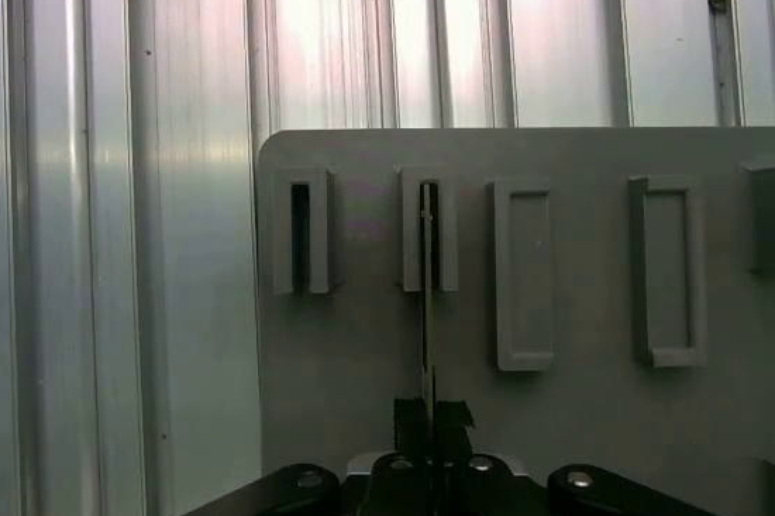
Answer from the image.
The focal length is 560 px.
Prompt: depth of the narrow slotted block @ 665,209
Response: approximately 17.2 centimetres

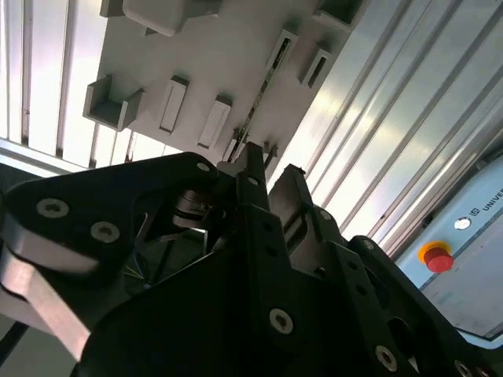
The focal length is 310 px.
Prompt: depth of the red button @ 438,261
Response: approximately 35.5 centimetres

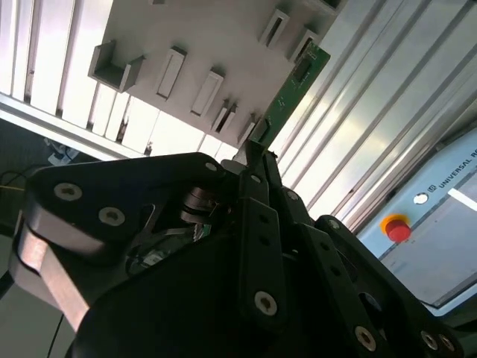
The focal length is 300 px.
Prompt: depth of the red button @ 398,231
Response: approximately 37.9 centimetres

